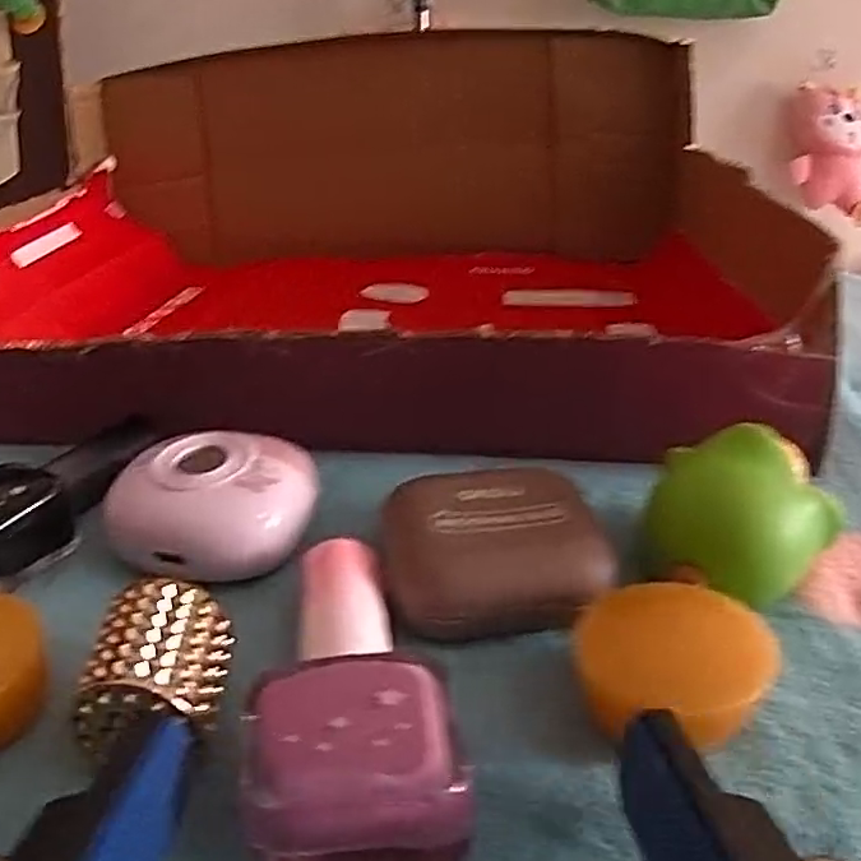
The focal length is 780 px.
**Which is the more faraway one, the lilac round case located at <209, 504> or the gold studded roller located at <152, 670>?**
The lilac round case is further.

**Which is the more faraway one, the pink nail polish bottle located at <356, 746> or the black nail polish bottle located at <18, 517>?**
The black nail polish bottle is further.

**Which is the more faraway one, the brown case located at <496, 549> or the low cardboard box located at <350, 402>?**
The low cardboard box is further.

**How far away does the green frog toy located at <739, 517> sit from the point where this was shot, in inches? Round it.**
Roughly 6 in.

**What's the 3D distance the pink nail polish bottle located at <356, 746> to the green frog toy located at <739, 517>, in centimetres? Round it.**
Roughly 9 cm.

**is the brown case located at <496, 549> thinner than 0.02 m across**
No.

